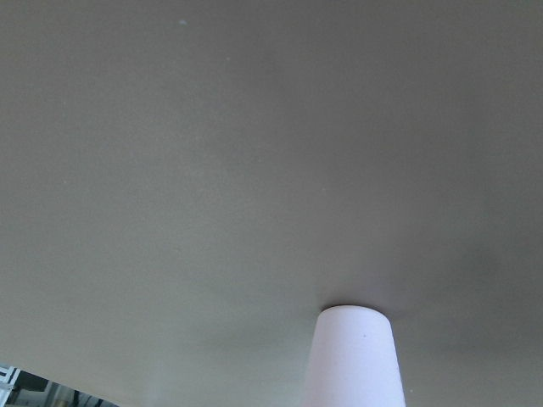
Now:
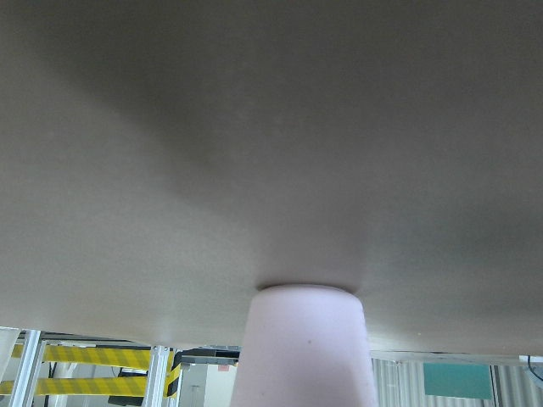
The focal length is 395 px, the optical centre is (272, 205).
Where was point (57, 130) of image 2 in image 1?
[325, 186]
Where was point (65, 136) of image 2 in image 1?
[325, 189]
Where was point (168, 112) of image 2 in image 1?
[373, 186]
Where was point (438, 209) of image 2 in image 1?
[453, 244]
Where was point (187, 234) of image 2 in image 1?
[322, 249]
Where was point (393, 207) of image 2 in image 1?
[434, 241]
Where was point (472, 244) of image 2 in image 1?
[464, 272]
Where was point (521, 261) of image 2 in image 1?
[488, 290]
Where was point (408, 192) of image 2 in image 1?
[443, 232]
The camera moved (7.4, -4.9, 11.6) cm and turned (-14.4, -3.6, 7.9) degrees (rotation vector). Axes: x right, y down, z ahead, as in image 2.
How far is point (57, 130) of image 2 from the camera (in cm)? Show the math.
In image 1: (325, 186)
Lens distortion: small
Corrected for the turn = (325, 186) rotated by (14.4, 3.6, -7.9) degrees = (343, 73)
Parallax in x = 343 − 57 = 286 px
Pixels from centre = 343 − 272 = 71 px
Depth = (focal length × move right − pixels from centre × move ahead) ÷ parallax = (395 × 7.4 − 71 × 11.6) ÷ 286 = (2923 − 823.6) ÷ 286 = 2099.4 ÷ 286 = 7.3 cm
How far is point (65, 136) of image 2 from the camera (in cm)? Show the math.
In image 1: (325, 189)
Lens distortion: small
Corrected for the turn = (325, 189) rotated by (14.4, 3.6, -7.9) degrees = (344, 76)
Parallax in x = 344 − 65 = 279 px
Pixels from centre = 344 − 272 = 72 px
Depth = (focal length × move right − pixels from centre × move ahead) ÷ parallax = (395 × 7.4 − 72 × 11.6) ÷ 279 = (2923 − 835.2) ÷ 279 = 2087.8 ÷ 279 = 7.5 cm
